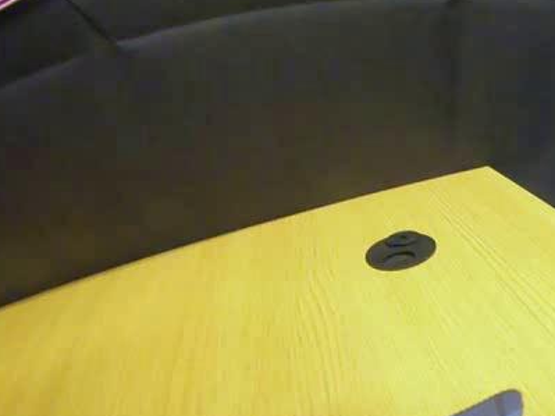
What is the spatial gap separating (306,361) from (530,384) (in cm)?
12.8

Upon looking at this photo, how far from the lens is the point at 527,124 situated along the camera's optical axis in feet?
1.374

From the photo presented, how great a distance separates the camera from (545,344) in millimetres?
188

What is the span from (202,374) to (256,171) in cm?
23.3

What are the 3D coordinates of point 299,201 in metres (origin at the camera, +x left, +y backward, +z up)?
(-0.023, -0.460, 0.008)

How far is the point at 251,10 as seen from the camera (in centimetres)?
35.9

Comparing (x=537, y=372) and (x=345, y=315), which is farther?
(x=345, y=315)

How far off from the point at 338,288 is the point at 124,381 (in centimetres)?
17.6

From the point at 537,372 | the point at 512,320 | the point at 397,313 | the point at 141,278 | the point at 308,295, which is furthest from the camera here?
the point at 141,278

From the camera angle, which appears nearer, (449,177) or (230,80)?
(230,80)

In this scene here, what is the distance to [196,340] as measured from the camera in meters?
0.306

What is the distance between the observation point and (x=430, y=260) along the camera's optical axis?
307 mm

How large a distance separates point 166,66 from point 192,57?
2.5cm

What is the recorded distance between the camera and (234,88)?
0.394 meters

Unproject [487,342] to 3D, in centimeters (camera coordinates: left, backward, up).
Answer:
(-10.8, -20.8, -8.2)

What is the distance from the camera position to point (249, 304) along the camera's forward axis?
1.075ft

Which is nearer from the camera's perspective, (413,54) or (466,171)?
(413,54)

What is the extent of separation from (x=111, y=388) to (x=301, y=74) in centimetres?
32.1

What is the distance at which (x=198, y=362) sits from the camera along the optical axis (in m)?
0.280

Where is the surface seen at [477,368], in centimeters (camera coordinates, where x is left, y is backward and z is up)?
(-9.6, -19.4, -9.2)

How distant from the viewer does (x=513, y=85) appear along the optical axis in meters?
0.399

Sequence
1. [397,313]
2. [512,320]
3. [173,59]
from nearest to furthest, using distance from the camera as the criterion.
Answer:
[512,320]
[397,313]
[173,59]

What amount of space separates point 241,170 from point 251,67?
0.111 meters
